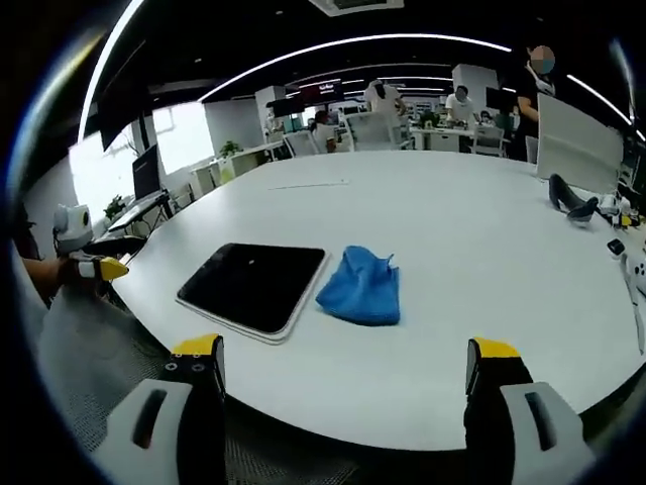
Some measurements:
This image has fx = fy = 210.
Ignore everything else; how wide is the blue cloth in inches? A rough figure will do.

about 3 in

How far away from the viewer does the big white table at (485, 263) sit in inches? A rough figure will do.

about 10 in

